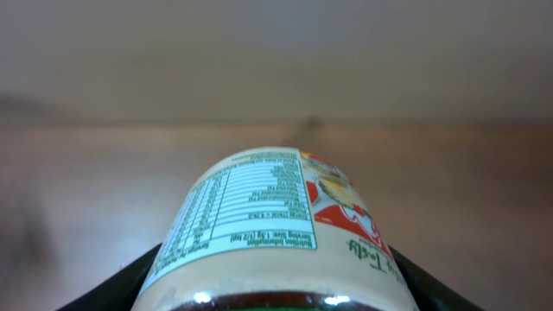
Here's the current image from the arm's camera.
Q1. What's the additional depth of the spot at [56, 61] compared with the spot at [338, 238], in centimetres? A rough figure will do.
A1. 33 centimetres.

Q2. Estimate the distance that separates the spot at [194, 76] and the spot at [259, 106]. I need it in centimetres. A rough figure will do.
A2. 11 centimetres.

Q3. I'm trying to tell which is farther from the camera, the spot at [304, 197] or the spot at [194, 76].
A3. The spot at [194, 76].

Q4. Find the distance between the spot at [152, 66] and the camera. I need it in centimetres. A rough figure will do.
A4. 39 centimetres.

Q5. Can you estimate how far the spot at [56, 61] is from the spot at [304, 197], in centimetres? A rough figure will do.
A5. 47 centimetres.

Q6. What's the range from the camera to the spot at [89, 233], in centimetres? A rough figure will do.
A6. 43 centimetres.

